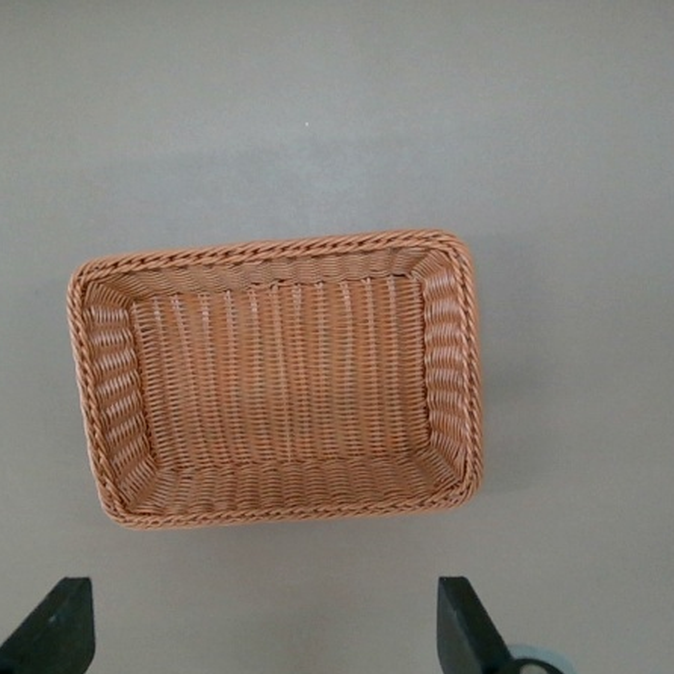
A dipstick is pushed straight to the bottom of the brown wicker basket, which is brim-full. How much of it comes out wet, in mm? 57
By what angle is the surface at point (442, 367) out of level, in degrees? 64
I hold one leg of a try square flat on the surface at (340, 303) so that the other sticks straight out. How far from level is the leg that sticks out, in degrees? 89
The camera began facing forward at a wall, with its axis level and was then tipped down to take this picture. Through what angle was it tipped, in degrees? 83
